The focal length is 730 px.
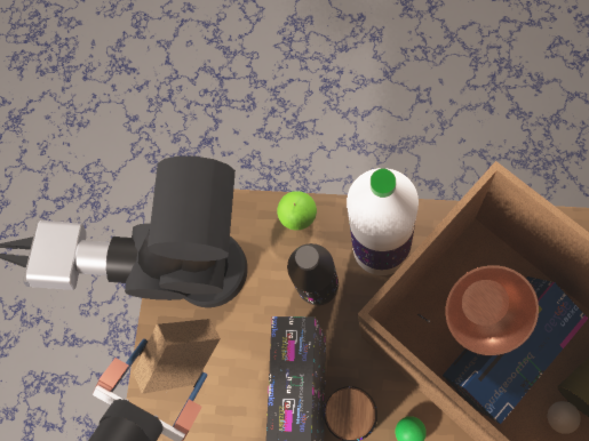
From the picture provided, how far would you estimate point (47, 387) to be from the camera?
2.048m

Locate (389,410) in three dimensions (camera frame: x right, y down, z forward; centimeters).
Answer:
(13.6, 27.3, 105.2)

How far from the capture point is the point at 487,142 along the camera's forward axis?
2.107m

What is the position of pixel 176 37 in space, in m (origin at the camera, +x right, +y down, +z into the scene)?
(-0.378, -0.588, 2.318)

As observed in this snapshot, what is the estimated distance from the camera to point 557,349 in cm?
98.7

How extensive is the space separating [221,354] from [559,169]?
1338 millimetres

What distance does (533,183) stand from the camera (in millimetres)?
2058

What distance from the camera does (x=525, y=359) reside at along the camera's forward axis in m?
0.976

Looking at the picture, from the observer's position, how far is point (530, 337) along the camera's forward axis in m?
0.976

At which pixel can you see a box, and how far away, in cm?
(295,395), 87.4 cm

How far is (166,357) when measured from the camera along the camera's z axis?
2.643 feet

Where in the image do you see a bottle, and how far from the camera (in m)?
[313, 273], 0.960 m

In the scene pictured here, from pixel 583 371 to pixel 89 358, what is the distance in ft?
4.772

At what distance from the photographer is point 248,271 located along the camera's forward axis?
3.713ft

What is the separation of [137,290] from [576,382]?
616mm
